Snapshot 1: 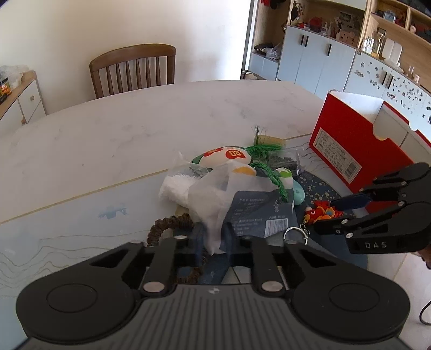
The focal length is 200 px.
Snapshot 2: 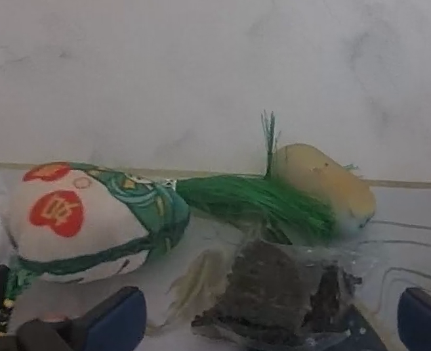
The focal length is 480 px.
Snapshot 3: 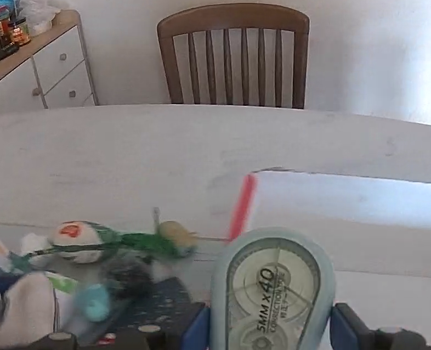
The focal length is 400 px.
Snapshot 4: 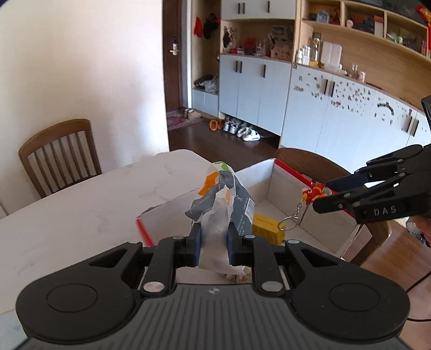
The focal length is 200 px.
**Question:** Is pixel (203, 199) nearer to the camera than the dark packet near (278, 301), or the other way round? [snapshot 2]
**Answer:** The dark packet near (278, 301).

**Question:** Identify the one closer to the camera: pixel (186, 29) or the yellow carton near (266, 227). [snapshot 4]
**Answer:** The yellow carton near (266, 227), I think.

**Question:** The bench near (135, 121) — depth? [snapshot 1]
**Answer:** Estimated at 33.9 centimetres.

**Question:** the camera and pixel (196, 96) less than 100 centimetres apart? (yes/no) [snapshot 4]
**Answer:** no

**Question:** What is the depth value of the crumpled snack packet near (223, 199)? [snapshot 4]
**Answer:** Roughly 13.7 centimetres from the viewpoint.

